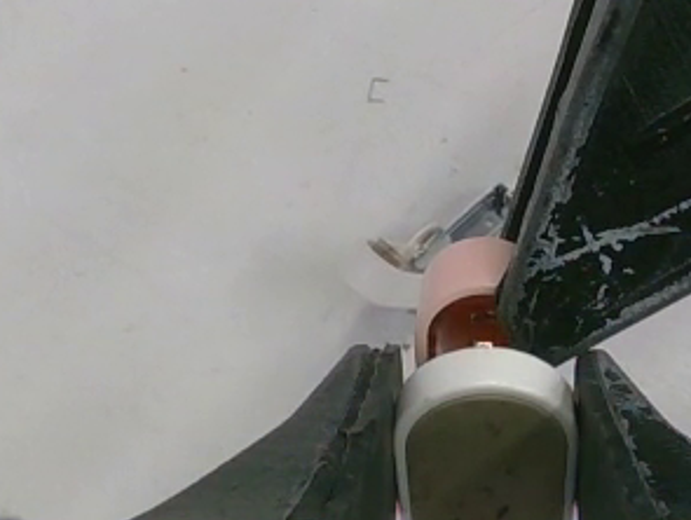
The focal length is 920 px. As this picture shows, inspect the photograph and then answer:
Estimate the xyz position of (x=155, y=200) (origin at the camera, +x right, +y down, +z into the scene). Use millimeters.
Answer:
(-83, -27, 429)

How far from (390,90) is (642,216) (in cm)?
31.7

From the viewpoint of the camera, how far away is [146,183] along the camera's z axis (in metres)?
0.43

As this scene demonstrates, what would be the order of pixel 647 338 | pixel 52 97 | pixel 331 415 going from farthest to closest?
1. pixel 52 97
2. pixel 647 338
3. pixel 331 415

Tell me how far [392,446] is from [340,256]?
30.2 cm

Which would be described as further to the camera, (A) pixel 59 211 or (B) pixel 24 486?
(A) pixel 59 211

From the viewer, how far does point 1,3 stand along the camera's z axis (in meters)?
0.49

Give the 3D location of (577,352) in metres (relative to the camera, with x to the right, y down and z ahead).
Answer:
(0.036, 0.014, 0.139)

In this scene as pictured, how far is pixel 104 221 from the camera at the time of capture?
42.8cm

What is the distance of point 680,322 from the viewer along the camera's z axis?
0.37 meters

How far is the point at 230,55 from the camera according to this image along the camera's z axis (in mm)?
458

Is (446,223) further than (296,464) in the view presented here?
Yes

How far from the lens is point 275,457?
10.0 cm

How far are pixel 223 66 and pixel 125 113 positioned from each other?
51mm

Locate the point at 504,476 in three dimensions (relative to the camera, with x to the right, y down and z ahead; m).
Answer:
(0.022, 0.031, 0.128)

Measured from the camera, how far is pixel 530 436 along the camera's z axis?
0.12 meters

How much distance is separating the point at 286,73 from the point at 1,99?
136 mm

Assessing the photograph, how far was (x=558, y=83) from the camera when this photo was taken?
0.14 m

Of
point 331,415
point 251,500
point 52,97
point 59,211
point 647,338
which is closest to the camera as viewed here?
point 251,500

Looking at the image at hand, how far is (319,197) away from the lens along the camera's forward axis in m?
0.42

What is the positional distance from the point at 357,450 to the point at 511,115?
34.2 cm

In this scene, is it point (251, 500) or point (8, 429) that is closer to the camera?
point (251, 500)

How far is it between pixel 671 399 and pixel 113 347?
231 millimetres
